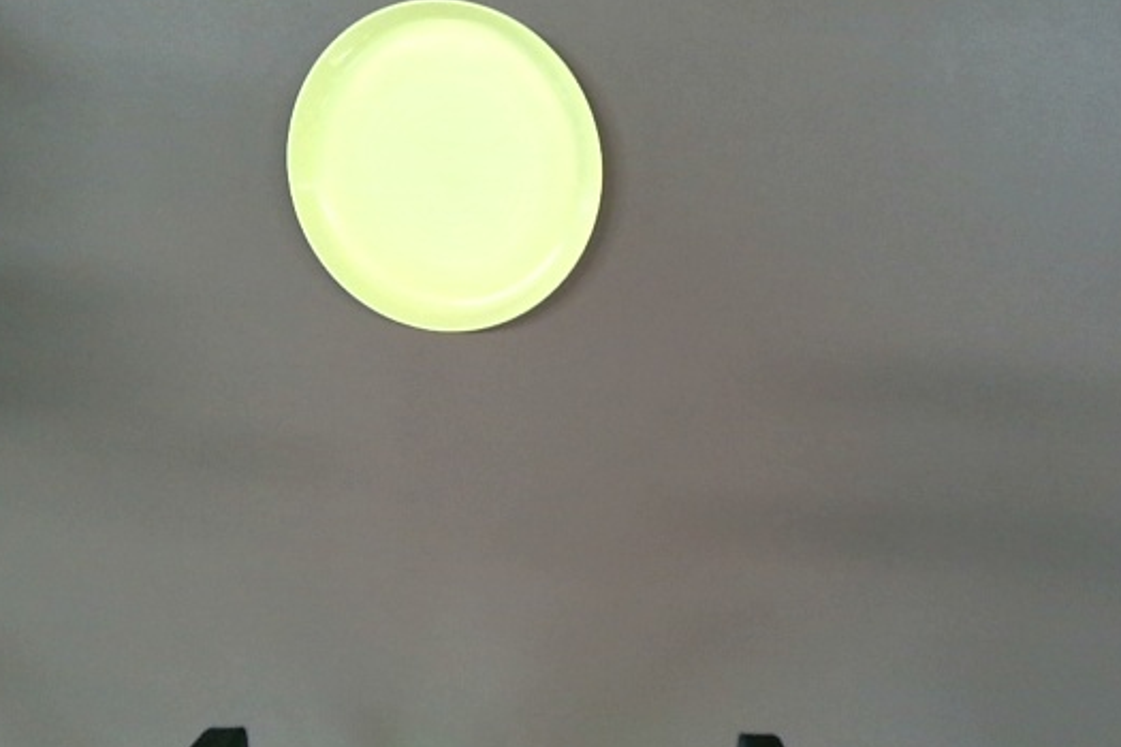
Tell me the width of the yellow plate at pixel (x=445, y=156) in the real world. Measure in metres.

around 0.185 meters

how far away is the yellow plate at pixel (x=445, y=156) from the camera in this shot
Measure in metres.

around 0.488 meters

